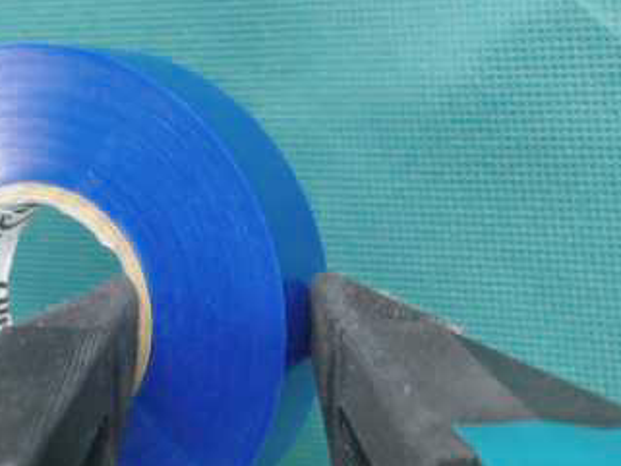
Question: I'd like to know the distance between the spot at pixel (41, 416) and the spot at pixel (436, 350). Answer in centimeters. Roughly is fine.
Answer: They're about 4 cm apart.

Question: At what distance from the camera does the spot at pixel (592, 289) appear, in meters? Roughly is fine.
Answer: Close to 0.21 m.

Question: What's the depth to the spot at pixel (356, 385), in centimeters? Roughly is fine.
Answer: About 13 cm from the camera.

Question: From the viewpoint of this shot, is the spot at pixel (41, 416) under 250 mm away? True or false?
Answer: True

